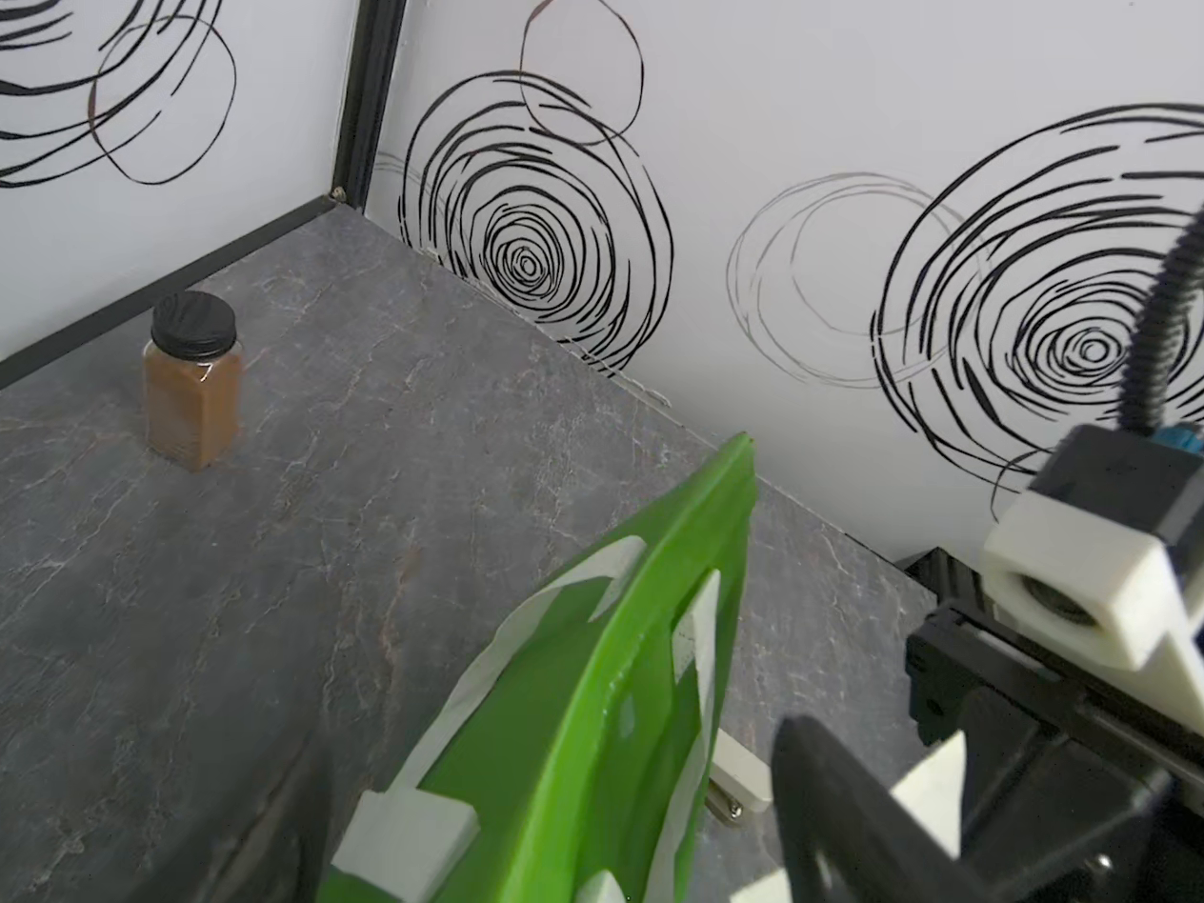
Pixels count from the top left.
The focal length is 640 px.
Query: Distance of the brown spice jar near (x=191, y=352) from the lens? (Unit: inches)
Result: 14.2 in.
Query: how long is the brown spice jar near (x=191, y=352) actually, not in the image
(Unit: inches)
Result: 4.4 in.
